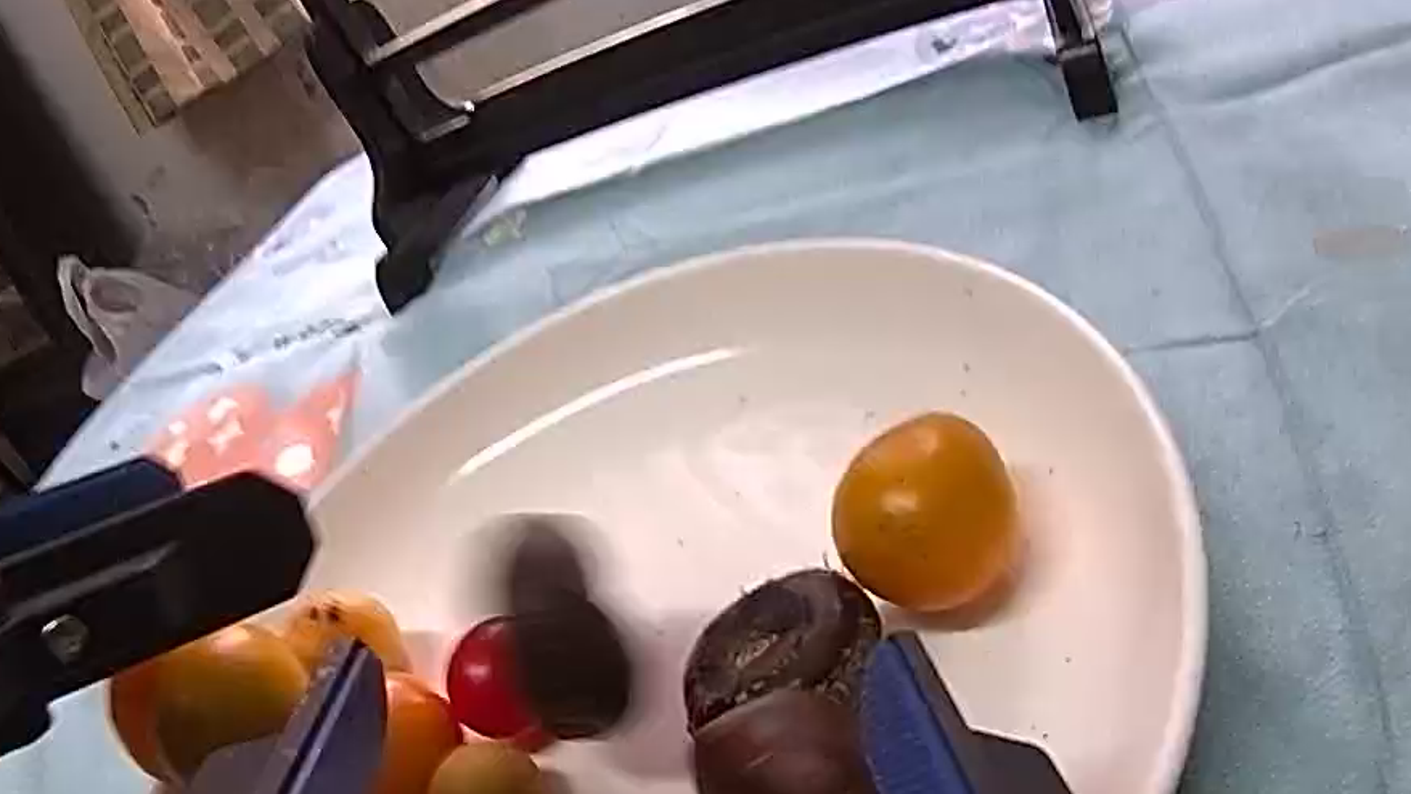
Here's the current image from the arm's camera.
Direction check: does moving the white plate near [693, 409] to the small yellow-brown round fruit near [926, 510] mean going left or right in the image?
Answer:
right
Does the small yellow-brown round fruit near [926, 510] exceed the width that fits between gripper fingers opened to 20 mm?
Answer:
yep
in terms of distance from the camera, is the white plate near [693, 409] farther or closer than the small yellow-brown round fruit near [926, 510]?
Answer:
farther
